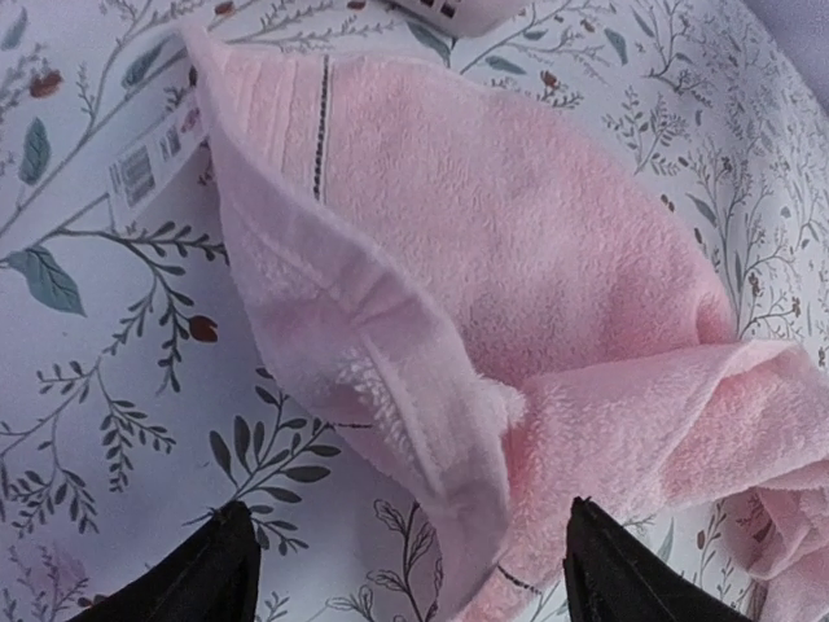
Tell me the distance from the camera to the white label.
0.134 m.
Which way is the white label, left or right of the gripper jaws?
Left.
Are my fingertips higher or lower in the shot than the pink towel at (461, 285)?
Lower.
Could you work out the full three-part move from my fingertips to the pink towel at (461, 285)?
0.018 m to the right, 0.024 m up, 0.086 m forward.
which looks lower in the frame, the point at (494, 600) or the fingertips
The point at (494, 600).
